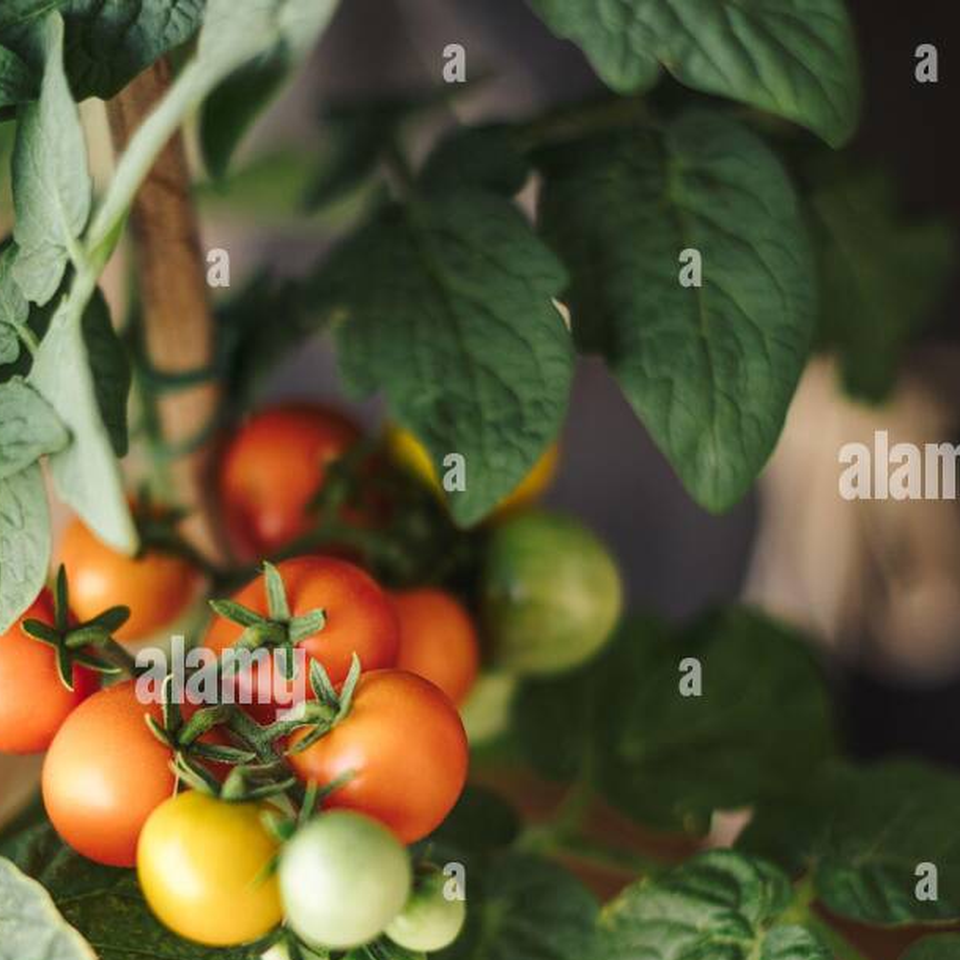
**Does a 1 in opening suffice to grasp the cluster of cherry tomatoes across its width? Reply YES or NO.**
NO

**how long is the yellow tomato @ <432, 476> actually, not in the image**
1 in

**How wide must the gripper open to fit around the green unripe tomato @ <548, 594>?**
1 in

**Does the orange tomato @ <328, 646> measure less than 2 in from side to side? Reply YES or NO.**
YES

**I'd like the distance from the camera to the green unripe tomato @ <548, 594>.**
15 in

